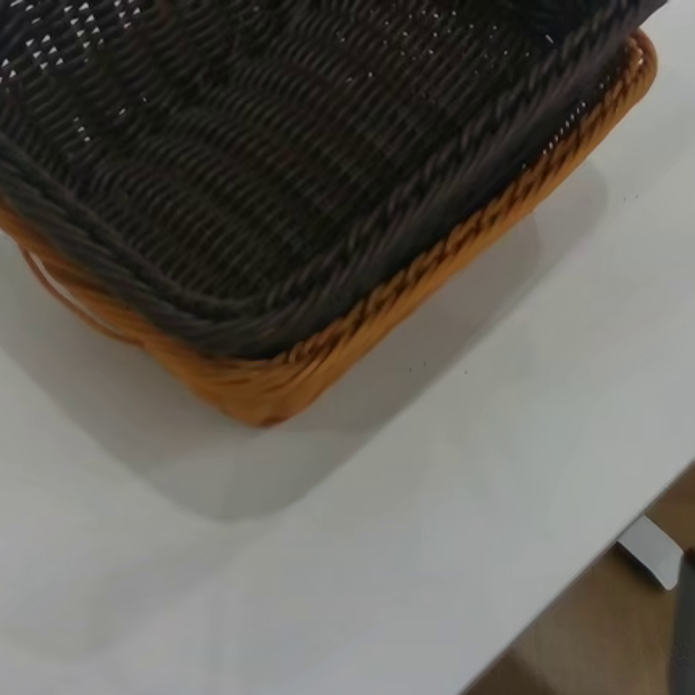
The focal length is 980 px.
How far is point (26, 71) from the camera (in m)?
0.456
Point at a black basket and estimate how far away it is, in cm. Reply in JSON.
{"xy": [257, 147], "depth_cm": 51.0}
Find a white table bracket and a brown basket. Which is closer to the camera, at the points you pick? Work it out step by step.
White table bracket: at (653, 552), depth: about 137.5 cm
Brown basket: at (303, 363), depth: about 38.0 cm
Compare the depths: 38.0 < 137.5
Closer to the camera: brown basket
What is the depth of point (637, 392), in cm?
47.9
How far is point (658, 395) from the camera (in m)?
0.479
